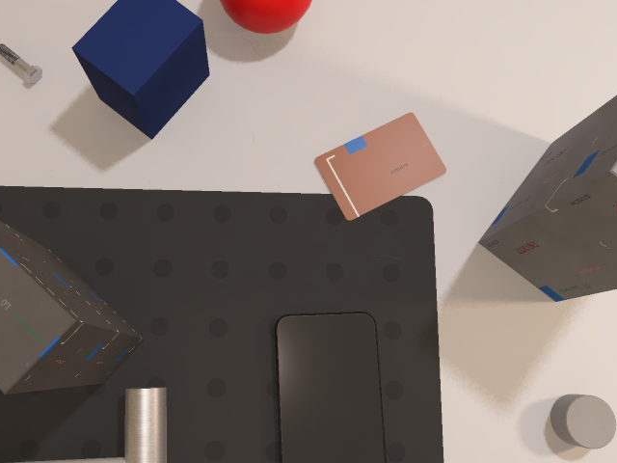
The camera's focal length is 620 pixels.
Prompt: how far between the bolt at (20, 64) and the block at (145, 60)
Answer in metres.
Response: 0.127 m

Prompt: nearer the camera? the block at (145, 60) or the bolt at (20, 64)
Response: the block

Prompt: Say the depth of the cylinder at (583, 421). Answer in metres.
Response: 0.419 m

